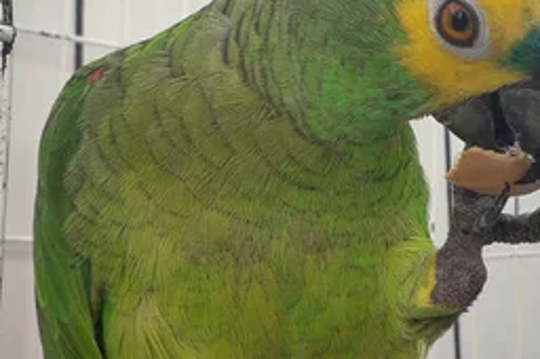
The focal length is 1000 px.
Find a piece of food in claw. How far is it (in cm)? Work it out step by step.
Position in the image: (490, 169)
Edge pixels: (446, 174), (530, 165)
Apparent size = sqrt((530 - 446)**2 + (174 - 165)**2) = 84 px
Physical size ~ 2.2 cm
Distance = focal length * physical size / apparent size = 1000 * 2.2 / 84 = 26.2 cm
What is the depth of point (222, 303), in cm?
28.4
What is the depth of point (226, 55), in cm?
29.2
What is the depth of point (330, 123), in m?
0.271
